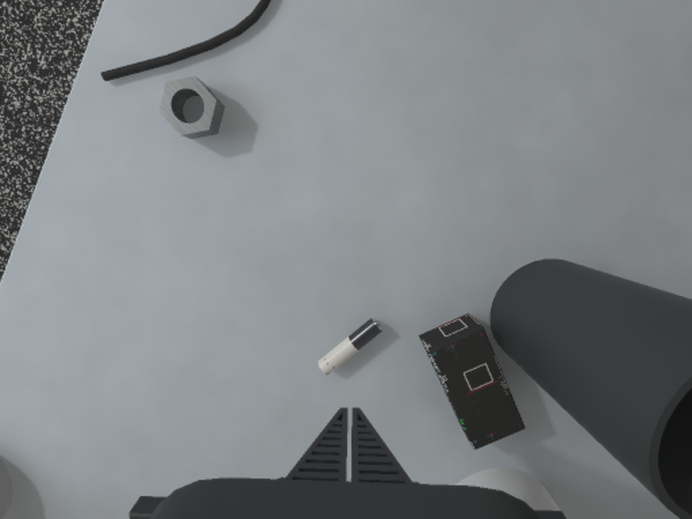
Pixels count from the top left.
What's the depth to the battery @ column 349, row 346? 8.0 in
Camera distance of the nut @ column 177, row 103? 6.9 in
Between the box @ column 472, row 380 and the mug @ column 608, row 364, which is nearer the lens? the mug
